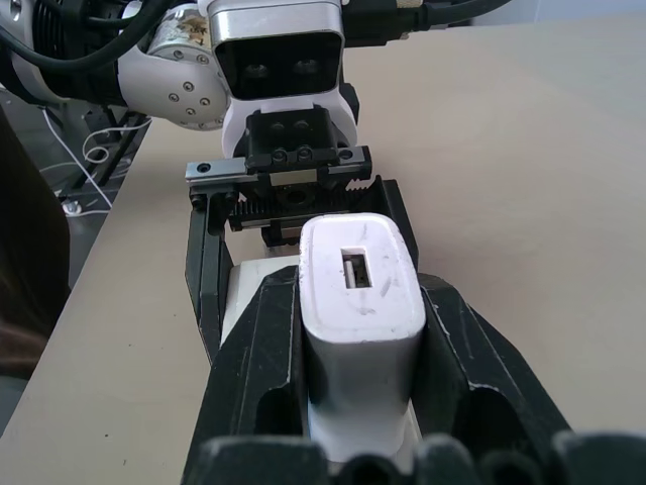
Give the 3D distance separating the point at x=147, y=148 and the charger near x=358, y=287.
~321 mm.
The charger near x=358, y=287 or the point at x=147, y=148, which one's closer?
The charger near x=358, y=287.
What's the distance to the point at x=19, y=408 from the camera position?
~155 mm.
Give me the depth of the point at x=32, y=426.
~148 mm.
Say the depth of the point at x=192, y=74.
~194 mm.
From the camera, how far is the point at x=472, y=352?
~63 mm.
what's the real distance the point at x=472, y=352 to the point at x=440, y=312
~10 mm.
